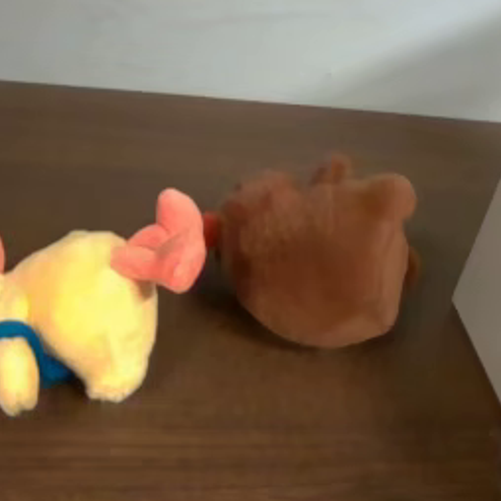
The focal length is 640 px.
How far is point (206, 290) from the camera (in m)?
0.385
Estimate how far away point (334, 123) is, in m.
0.612
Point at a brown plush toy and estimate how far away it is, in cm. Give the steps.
Position in the image: (320, 263)
Opposite edges: (227, 277), (404, 236)
Size in pixels = sqrt((404 - 227)^2 + (277 - 236)^2) = 182 px
Real size ≈ 9.5 cm
Distance = focal length * real size / size in pixels = 640 * 9.5 / 182 = 33.4 cm
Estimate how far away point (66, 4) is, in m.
0.590
